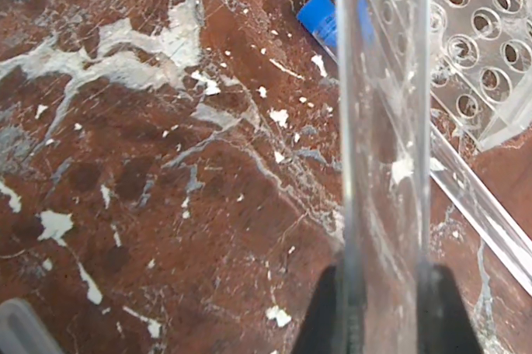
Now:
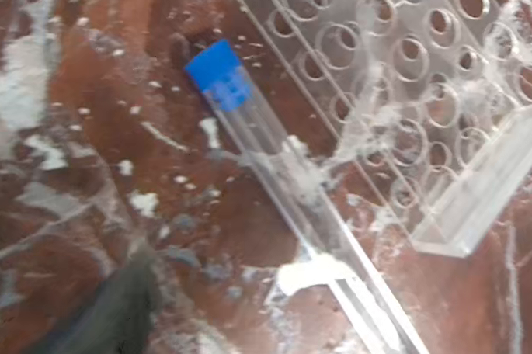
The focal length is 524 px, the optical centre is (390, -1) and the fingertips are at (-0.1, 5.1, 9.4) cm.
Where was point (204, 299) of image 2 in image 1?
[333, 186]
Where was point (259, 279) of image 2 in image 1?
[385, 172]
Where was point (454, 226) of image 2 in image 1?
[515, 129]
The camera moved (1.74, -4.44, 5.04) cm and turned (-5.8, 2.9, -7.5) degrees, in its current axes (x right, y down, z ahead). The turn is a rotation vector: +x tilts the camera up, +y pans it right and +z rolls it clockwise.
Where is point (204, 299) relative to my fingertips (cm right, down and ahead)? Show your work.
Match in image 1: (333, 186)
Lens distortion: small
With the camera's turn undone = (333, 186) rotated by (5.8, -2.9, 7.5) degrees = (288, 119)
Shift in y = 119 - 299 = -180 px
Pixels from centre = 119 - (-1) = 120 px
Depth = (focal length × move down - pixels from centre × move ahead) / shift = (524 × (-4.44) - 120 × 5.04) / (-180) = (-2326.56 - 604.8) / (-180) = -2931.36 / (-180) = 16.3 cm
Right of the camera ≈ -5.8 cm
Down from the camera ≈ 8.7 cm
From the fingertips = (right, down, depth) - fingertips = (-5.8, 8.7, 16.3) - (-0.1, 5.1, 9.4) = (-5.7, 3.6, 6.9) cm
Is that point where the fingertips would close? no
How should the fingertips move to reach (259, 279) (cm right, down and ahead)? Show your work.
Match in image 1: (385, 172)
Lens distortion: small
With the camera's turn undone = (385, 172) rotated by (5.8, -2.9, 7.5) degrees = (340, 112)
Shift in y = 112 - 279 = -167 px
Pixels from centre = 112 - (-1) = 113 px
Depth = (focal length × move down - pixels from centre × move ahead) / shift = (524 × (-4.44) - 113 × 5.04) / (-167) = (-2326.56 - 569.52) / (-167) = -2896.08 / (-167) = 17.3 cm
Right of the camera ≈ -4.4 cm
Down from the camera ≈ 8.7 cm
From the fingertips = (right, down, depth) - fingertips = (-4.4, 8.7, 17.3) - (-0.1, 5.1, 9.4) = (-4.3, 3.6, 7.9) cm
Is that point where the fingertips would close? no
